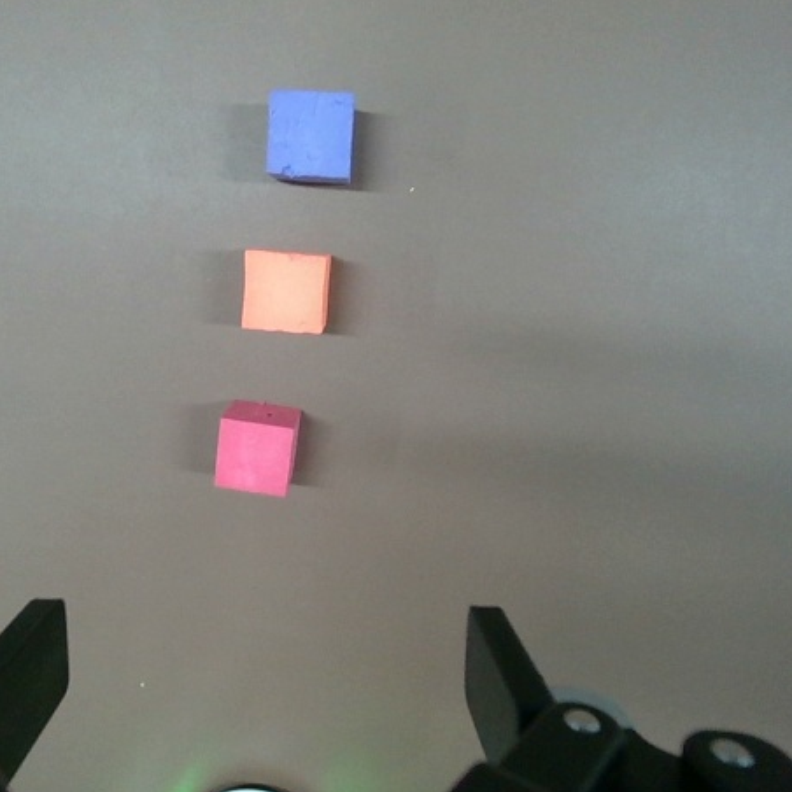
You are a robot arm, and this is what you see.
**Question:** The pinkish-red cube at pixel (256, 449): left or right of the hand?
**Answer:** left

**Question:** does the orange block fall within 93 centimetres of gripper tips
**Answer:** yes

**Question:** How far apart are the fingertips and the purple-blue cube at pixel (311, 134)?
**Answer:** 40.7 centimetres

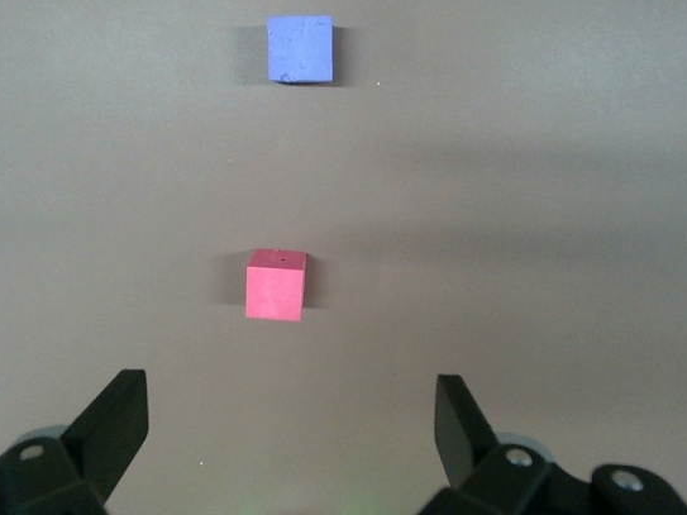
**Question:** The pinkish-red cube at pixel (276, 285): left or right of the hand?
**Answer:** left

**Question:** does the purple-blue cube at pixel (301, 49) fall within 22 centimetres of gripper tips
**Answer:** no

